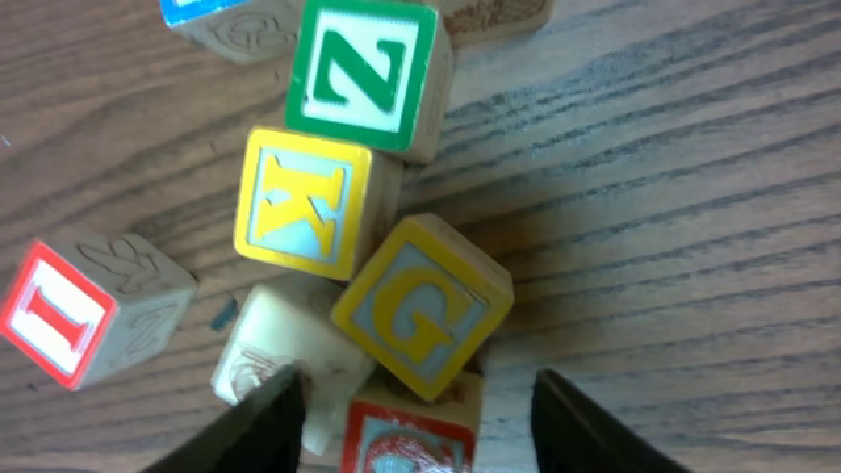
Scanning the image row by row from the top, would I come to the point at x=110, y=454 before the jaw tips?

no

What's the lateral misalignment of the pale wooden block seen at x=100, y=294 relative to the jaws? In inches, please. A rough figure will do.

left: 3

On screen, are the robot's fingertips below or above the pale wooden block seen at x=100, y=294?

below

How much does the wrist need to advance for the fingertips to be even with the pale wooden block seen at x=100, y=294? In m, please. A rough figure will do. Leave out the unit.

0.02

